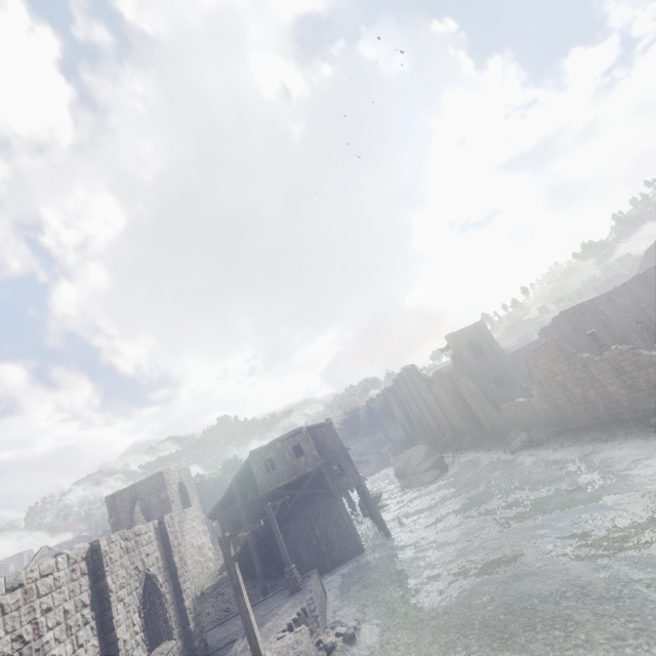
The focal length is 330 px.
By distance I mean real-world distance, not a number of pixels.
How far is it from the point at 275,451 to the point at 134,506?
18.6m

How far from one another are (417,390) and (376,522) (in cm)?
2801

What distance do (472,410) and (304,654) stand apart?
3757 cm

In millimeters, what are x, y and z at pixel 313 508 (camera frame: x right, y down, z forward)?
(-1144, 13927, 25250)

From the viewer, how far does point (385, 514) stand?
34.1 meters

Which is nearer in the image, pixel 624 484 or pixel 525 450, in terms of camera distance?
pixel 624 484

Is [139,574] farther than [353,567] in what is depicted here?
No

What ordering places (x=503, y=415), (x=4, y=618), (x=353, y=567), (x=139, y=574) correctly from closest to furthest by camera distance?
(x=4, y=618) → (x=139, y=574) → (x=353, y=567) → (x=503, y=415)

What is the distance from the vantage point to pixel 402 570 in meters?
19.2

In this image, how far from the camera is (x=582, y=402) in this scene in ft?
82.7

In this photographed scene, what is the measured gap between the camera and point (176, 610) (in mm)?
15578

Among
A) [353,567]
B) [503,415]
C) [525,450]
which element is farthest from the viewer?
[503,415]

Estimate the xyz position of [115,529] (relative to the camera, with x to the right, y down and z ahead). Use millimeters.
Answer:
(-20497, 19410, 31609)

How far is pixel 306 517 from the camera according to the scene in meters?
25.1

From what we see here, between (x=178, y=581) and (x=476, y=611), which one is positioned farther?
(x=178, y=581)

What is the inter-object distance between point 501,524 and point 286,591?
13438mm

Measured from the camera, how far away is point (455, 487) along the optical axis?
3162cm

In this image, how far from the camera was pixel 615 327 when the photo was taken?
33.1 metres

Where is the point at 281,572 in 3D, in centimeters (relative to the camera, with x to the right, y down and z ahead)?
(-391, 2050, 2750)

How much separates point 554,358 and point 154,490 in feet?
126

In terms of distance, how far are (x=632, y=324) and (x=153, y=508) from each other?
51.4m

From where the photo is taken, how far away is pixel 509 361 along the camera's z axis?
4581cm

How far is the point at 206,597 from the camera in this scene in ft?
83.3
